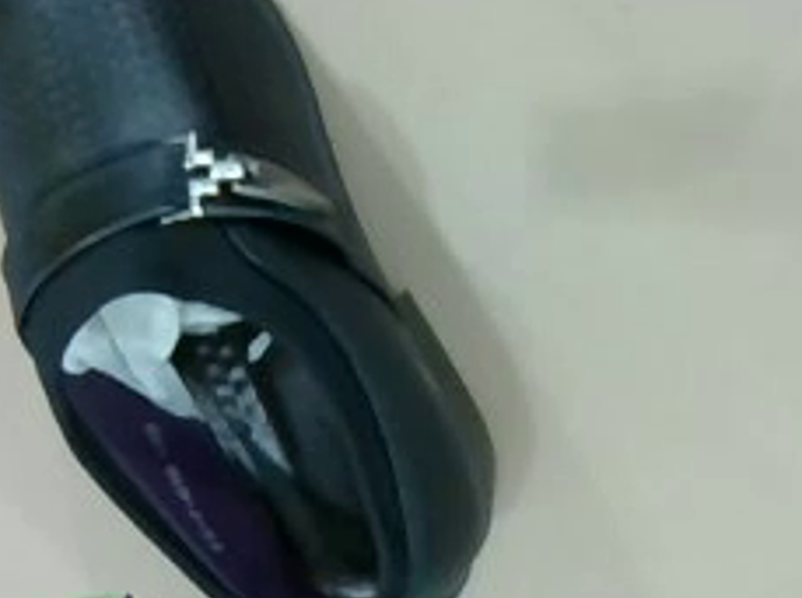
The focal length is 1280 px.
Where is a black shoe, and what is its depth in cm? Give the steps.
Position in the image: (271, 410)
Opposite edges: (11, 292), (322, 140)
Size in the image = sqrt((322 - 11)**2 + (292 - 140)**2) = 346 px
Actual size ~ 9.0 cm
Distance = focal length * actual size / size in the image = 1280 * 9.0 / 346 = 33.3 cm
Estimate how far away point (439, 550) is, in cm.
31.7
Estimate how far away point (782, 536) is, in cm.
36.8
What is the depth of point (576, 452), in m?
0.373
